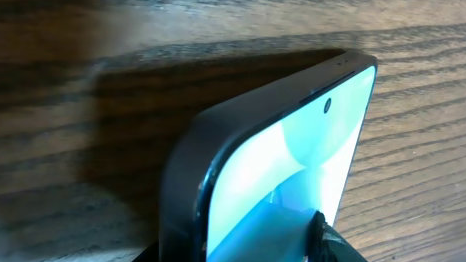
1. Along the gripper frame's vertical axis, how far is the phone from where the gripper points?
up by 0.039 m
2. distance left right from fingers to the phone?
right by 0.002 m
